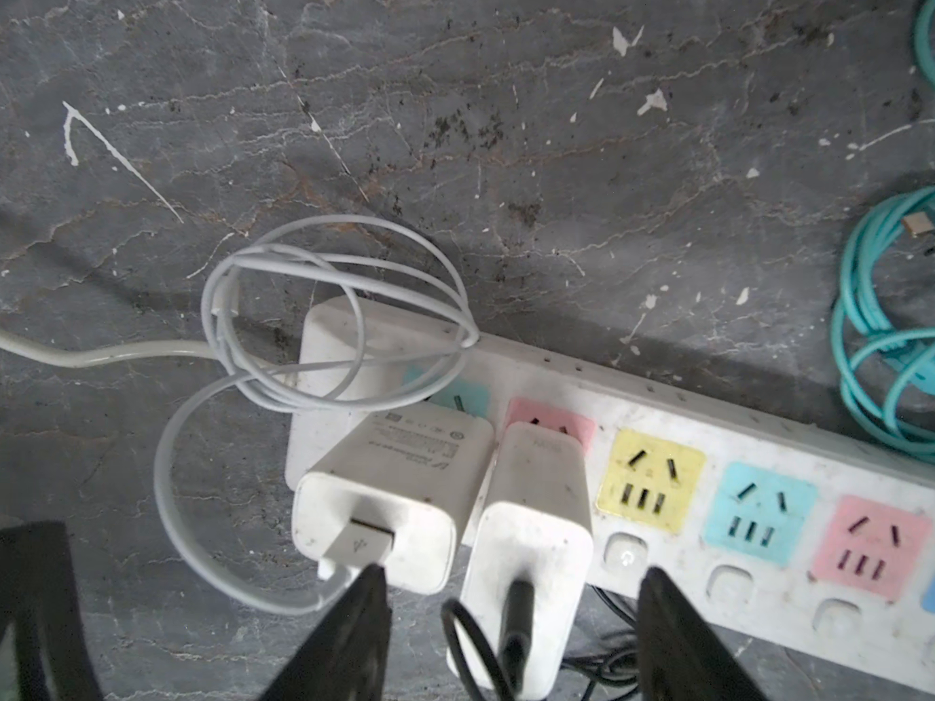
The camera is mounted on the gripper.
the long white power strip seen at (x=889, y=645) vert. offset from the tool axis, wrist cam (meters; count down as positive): 0.09
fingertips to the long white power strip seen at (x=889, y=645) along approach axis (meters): 0.04
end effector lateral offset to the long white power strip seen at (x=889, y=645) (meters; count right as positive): 0.15
